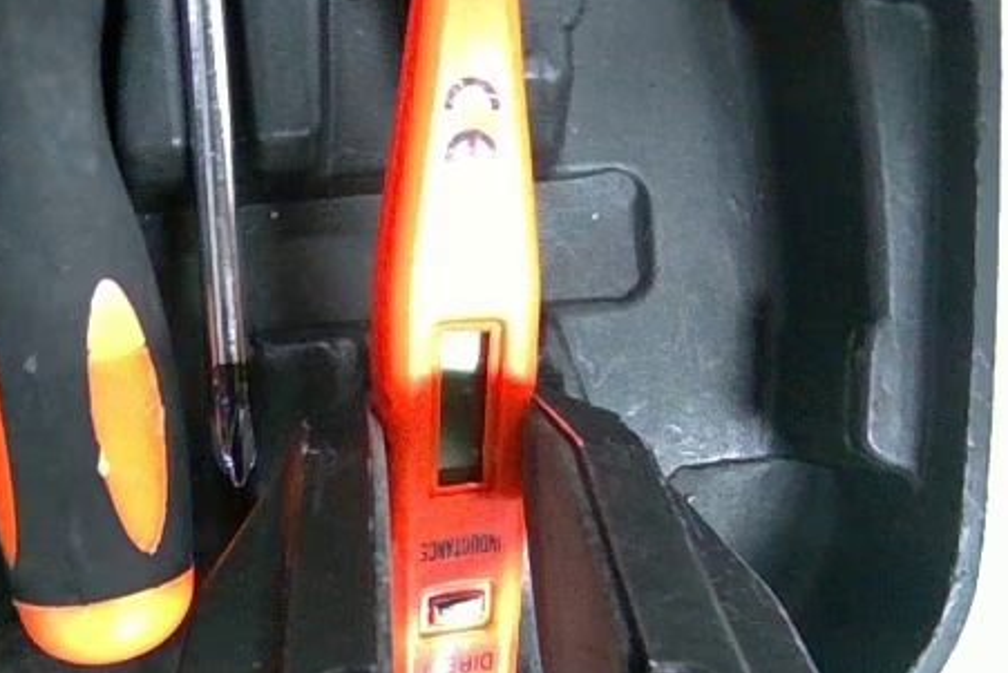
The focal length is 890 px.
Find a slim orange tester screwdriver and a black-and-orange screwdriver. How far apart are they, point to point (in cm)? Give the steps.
Slim orange tester screwdriver: pixel (459, 267), depth ≈ 8.9 cm
Black-and-orange screwdriver: pixel (72, 385), depth ≈ 10.1 cm
Difference in the image plane ≈ 4.4 cm
Depth difference = 10.1 - 8.9 = 1.2 cm
Total distance = sqrt(difference in the image plane^2 + depth difference^2) = sqrt(4.4^2 + 1.2^2) = 4.6 cm
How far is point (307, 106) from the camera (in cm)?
11.1
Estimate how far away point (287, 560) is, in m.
0.07
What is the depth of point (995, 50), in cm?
11.7
